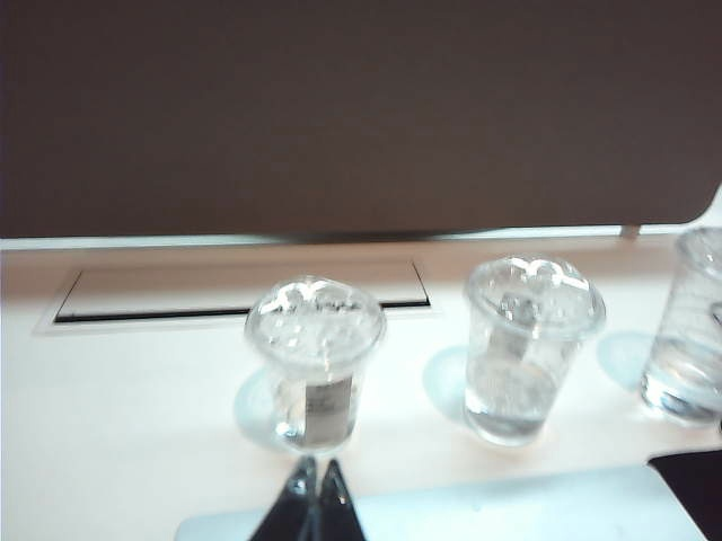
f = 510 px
Measuring each object's horizontal distance from the right edge of the image, which is closer, the laptop or the cup?
The laptop.
To stop the laptop from being pushed sideways into the cup, which side of the laptop should a stopper go on, right or left, as the camera sees it?
Left.
If this image were a map with north pointing up, which of the cup or the laptop would lie further north?
The cup.
